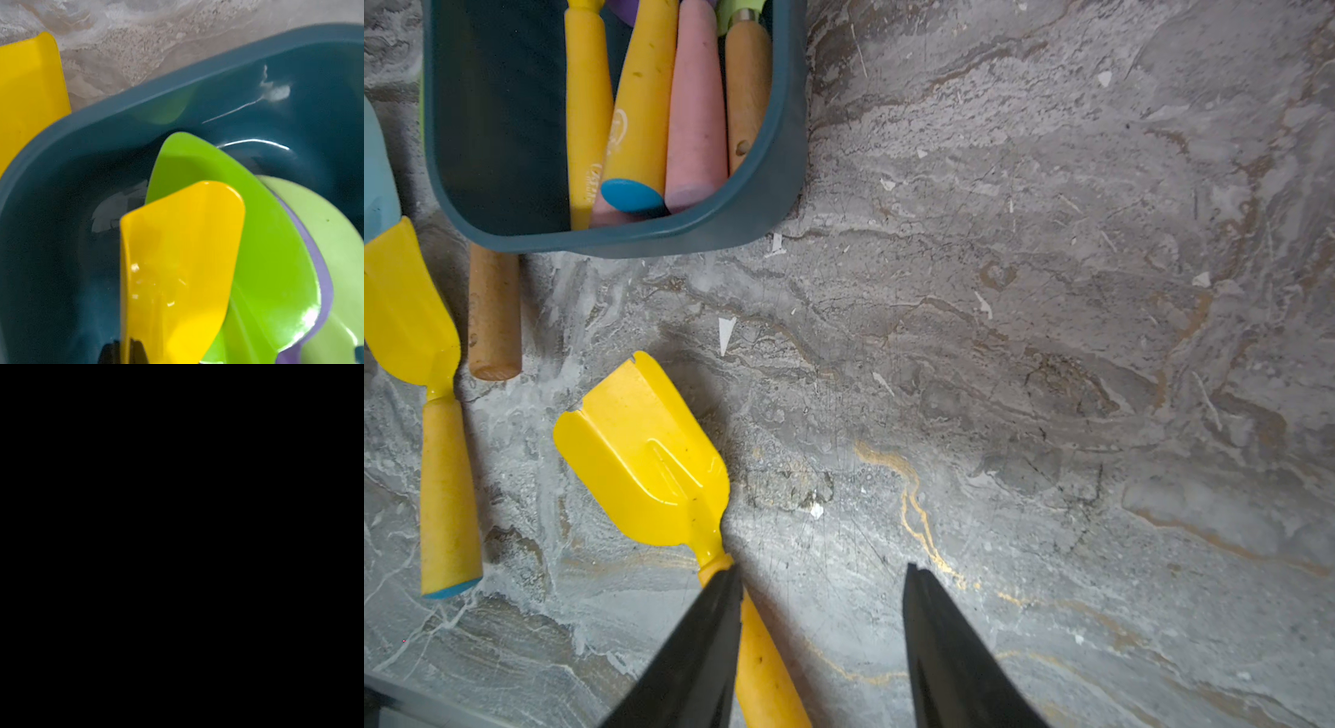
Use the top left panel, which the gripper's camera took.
Operator: Tell me the distance between the camera and the spot at <360, 282>. In m, please. Roughly is fine. Digits only.
Robot: 0.13
Operator: Tell me the distance between the camera and the storage box at <36, 189>. In m, please. Roughly is fine. Digits only.
Robot: 0.09
Operator: Tell me the distance between the camera and the spot at <288, 135>. In m, please. Roughly is fine. Digits only.
Robot: 0.15
Operator: Tell me the distance between the camera and the purple blade at <325, 287>. In m, please. Roughly is fine. Digits only.
Robot: 0.12
Operator: Tell me the distance between the camera and the spot at <245, 312>. In m, please. Roughly is fine. Digits only.
Robot: 0.11
Operator: Tell me the distance between the camera and the spot at <80, 75>. In m, please. Roughly is fine. Digits only.
Robot: 0.14
Operator: Camera distance of the spot at <337, 311>, in m? Roughly is fine. Digits only.
Robot: 0.13
Operator: The spot at <263, 118> and the purple blade at <325, 287>: distance, in m? Roughly is fine. Digits only.
Robot: 0.07
